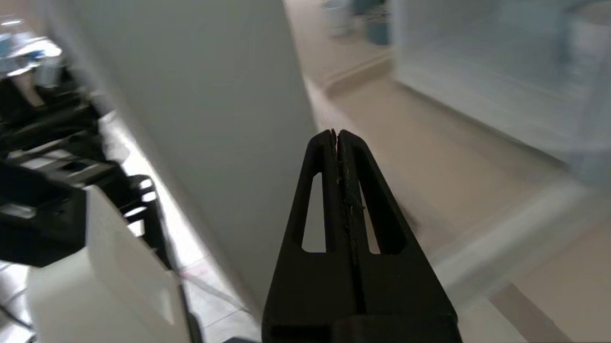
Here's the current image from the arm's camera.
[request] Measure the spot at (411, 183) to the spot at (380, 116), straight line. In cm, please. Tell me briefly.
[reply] The distance of the spot at (411, 183) from the spot at (380, 116) is about 18.1 centimeters.
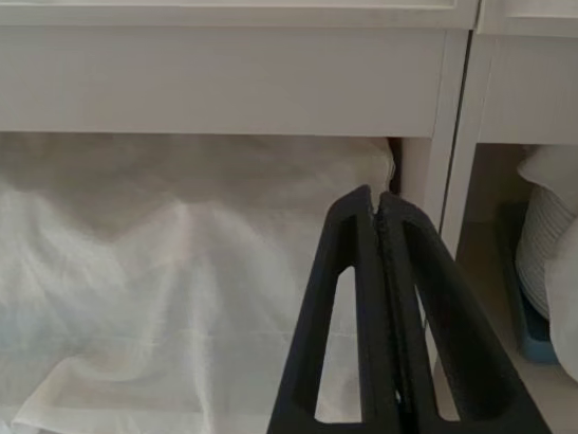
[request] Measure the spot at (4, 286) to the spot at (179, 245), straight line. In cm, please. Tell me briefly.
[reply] The distance of the spot at (4, 286) from the spot at (179, 245) is about 21.9 centimeters.
